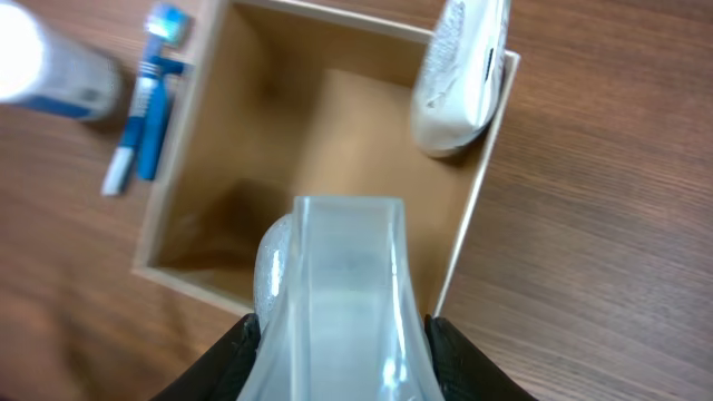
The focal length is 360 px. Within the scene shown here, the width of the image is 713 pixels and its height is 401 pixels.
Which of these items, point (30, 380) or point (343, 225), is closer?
point (343, 225)

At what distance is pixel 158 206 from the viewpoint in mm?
229

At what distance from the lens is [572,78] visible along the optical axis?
28.0 cm

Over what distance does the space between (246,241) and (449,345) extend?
0.894 ft

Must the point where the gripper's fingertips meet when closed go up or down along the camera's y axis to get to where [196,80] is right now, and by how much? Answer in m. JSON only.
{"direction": "up", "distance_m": 0.109}

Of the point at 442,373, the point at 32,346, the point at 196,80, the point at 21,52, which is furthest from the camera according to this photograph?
the point at 32,346

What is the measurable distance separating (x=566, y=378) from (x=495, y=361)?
0.179 feet

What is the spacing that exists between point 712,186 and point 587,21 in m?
0.153

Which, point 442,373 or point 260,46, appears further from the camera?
point 260,46

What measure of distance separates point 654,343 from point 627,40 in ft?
0.759

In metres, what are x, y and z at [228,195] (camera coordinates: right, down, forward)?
(-0.107, -0.003, 0.310)

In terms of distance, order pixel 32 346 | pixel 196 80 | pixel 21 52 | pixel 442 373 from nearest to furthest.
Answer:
pixel 442 373 < pixel 196 80 < pixel 21 52 < pixel 32 346

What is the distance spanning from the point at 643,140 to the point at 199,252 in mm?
356

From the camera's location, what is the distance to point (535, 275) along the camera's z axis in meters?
0.285

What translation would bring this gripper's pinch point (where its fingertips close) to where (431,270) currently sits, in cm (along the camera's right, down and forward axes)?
(6.4, 2.3, 20.0)

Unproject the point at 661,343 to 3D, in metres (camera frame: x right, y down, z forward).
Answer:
(0.233, 0.109, 0.271)

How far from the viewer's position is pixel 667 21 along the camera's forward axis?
0.268 m

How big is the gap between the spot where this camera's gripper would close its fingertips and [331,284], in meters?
0.021

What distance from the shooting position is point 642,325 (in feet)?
0.895

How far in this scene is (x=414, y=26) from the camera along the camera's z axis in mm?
300

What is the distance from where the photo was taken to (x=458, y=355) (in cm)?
7.0

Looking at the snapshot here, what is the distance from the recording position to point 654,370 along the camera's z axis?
0.891ft

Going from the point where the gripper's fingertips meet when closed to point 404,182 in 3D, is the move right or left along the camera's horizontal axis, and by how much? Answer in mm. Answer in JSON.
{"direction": "right", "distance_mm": 43}

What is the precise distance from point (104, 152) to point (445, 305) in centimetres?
34.9

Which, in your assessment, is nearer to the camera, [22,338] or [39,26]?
[39,26]

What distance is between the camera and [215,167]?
0.276 m

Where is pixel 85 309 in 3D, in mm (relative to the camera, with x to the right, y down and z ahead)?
(-265, 109, 354)
